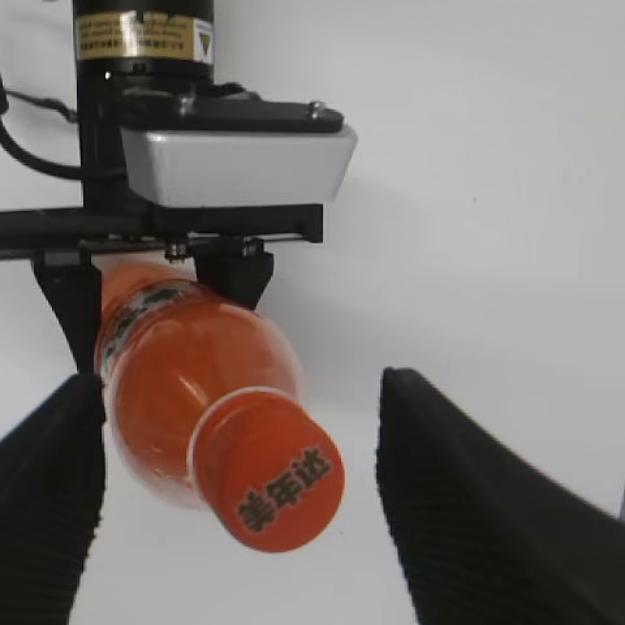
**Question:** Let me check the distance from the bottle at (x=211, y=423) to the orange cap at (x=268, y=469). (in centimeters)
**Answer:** 1.6 cm.

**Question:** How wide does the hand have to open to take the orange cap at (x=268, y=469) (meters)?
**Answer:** 0.028 m.

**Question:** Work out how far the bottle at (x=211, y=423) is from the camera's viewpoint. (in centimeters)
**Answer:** 13.9 cm.

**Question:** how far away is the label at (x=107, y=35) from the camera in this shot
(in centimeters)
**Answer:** 23.6 cm.

